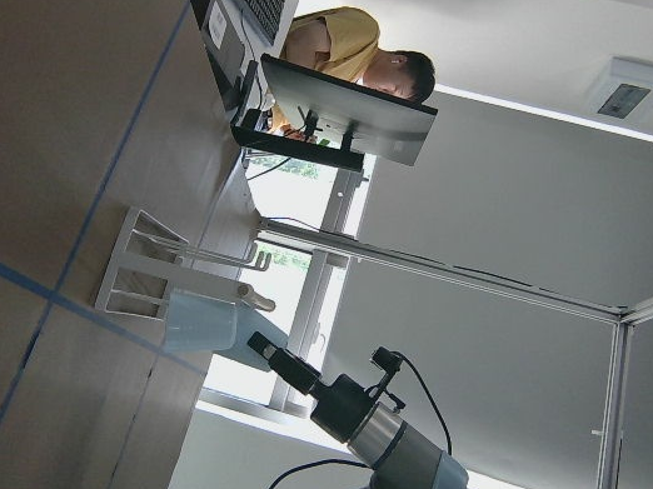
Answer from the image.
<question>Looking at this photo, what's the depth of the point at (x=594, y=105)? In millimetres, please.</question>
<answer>2609 millimeters.</answer>
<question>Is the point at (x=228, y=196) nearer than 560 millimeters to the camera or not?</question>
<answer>Nope.</answer>
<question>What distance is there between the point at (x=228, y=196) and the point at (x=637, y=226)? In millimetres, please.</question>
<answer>2336 millimeters.</answer>
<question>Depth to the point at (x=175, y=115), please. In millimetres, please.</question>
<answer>777 millimeters.</answer>
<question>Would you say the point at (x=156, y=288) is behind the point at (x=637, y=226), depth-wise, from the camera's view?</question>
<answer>Nope.</answer>
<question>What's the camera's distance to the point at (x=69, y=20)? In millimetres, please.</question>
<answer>497 millimeters.</answer>
